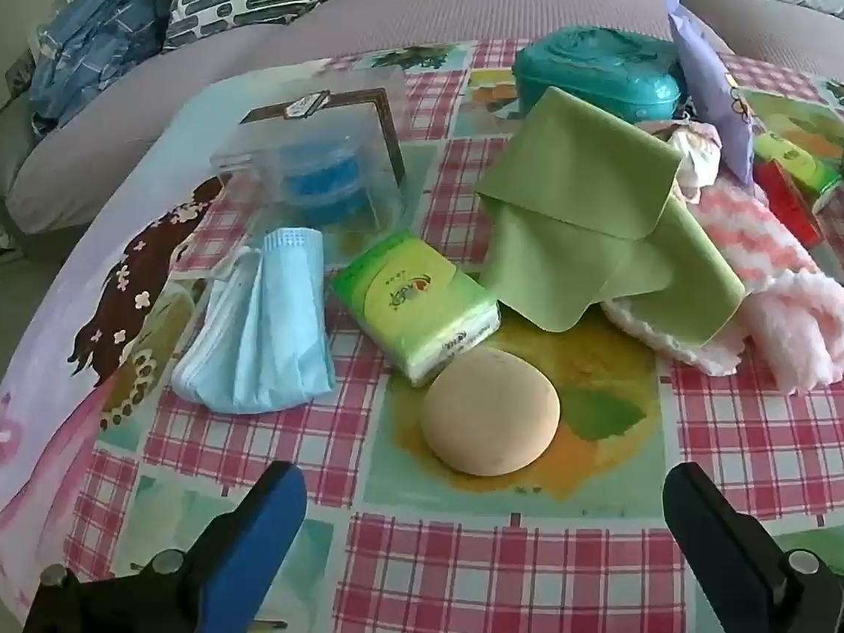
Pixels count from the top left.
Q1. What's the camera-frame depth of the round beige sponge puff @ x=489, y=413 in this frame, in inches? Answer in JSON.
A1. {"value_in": 6.3}

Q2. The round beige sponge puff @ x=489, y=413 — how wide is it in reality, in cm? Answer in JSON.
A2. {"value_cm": 4.8}

